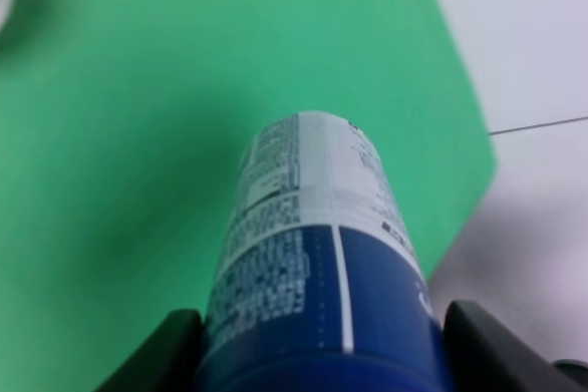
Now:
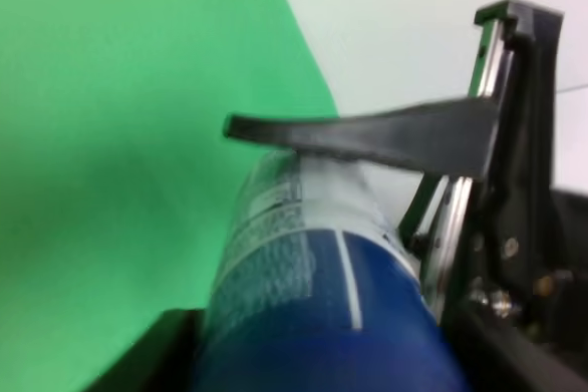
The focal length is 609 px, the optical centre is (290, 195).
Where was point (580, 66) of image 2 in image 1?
out of view
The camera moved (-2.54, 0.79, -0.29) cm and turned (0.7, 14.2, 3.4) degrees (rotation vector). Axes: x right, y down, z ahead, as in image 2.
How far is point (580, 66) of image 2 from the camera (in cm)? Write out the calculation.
Match in image 1: out of view, so can't triangulate
Estimated depth ≈ 55.3 cm
